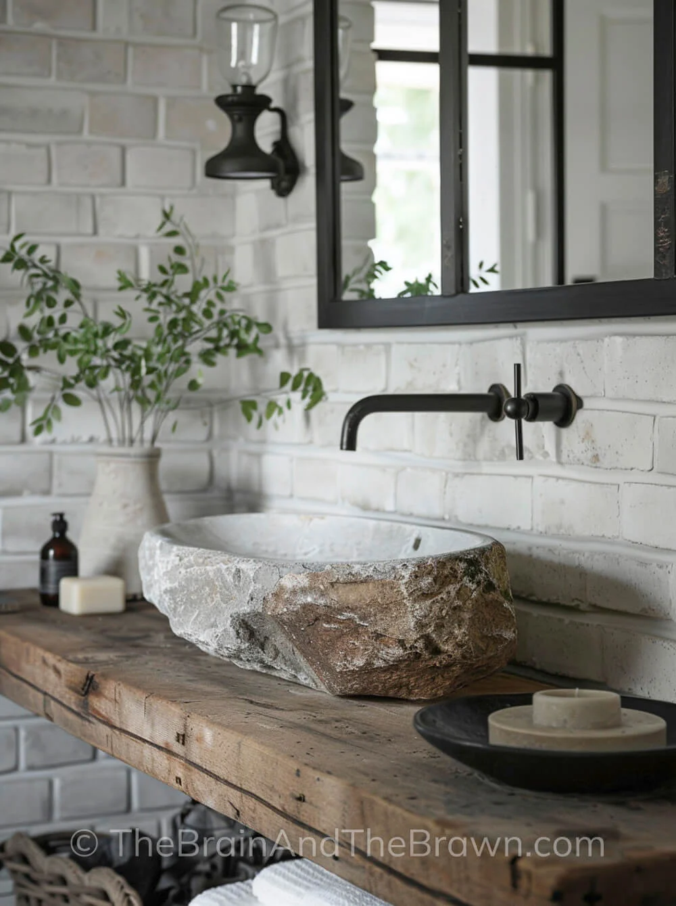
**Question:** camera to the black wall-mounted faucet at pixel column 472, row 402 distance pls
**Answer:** Its depth is about 7.8 ft.

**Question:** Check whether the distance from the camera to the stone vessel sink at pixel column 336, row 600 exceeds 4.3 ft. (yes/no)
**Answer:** Yes.

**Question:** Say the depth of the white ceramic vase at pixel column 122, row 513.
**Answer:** Roughly 9.4 ft from the viewpoint.

